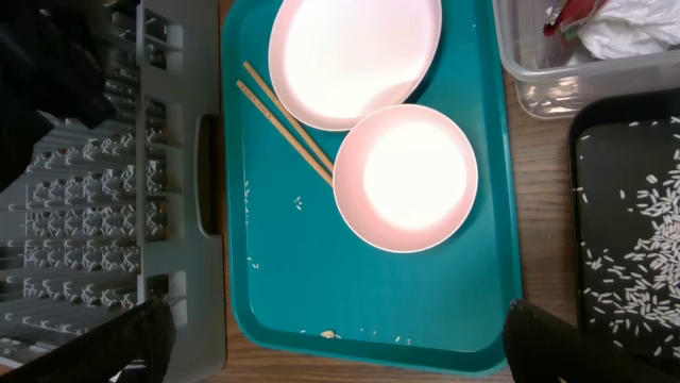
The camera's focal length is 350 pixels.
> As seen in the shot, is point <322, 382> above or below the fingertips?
Below.
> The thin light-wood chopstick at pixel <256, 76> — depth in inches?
Roughly 16 in.
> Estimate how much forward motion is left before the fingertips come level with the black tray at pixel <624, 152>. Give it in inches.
Roughly 7 in.
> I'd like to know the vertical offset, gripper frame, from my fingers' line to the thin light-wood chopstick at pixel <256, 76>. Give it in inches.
Up 1 in.
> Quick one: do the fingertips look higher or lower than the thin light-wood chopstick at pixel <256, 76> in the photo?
Lower.
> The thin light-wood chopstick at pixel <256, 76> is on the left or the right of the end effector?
Left.
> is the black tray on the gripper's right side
Yes.
